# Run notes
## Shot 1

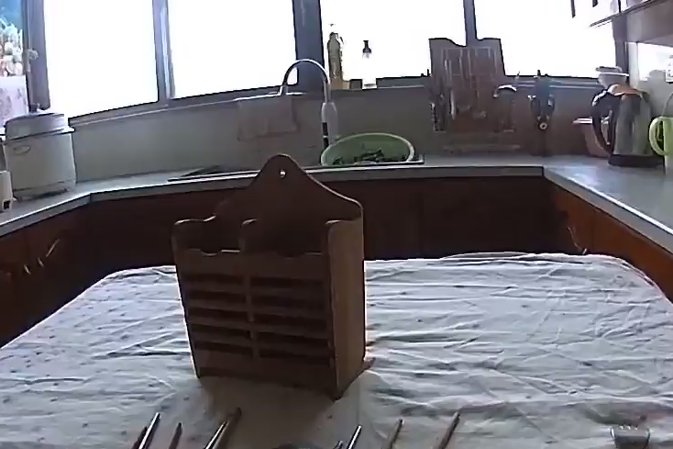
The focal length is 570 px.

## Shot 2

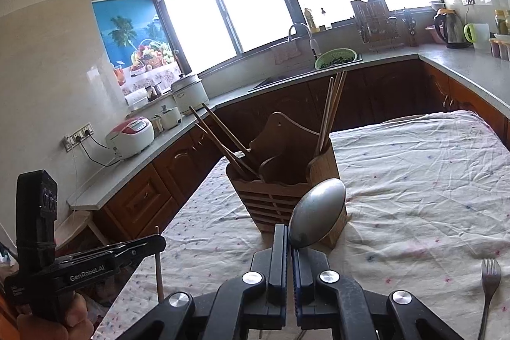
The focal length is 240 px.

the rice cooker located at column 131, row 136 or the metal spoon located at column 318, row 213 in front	the metal spoon
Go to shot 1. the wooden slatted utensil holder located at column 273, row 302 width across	15.8 cm
